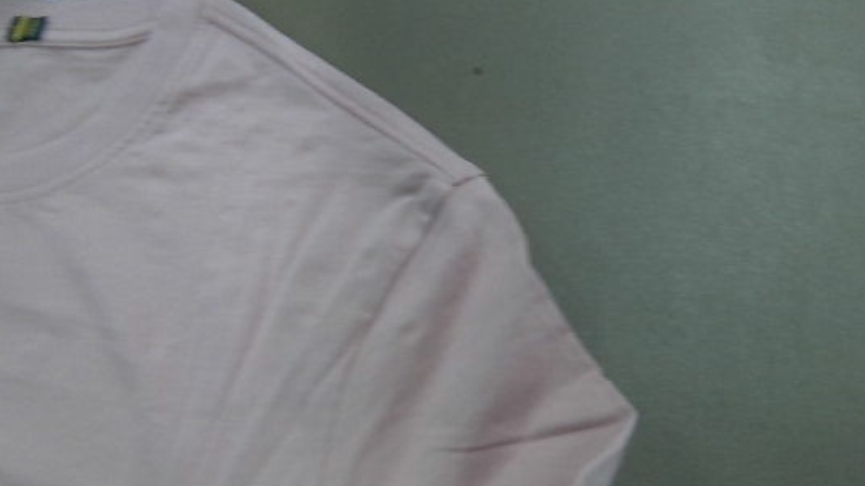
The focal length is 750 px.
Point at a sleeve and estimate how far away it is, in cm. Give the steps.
Position in the image: (481, 431)
Edge pixels: (339, 413), (624, 445)
Apparent span = √((624 - 339)² + (445 - 413)²) = 287 px
Physical span ≈ 9.2 cm
Depth = focal length × physical span / apparent span = 750 × 9.2 / 287 = 24.0 cm
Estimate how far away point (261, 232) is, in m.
0.271
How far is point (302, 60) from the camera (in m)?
0.291
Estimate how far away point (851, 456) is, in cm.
22.6
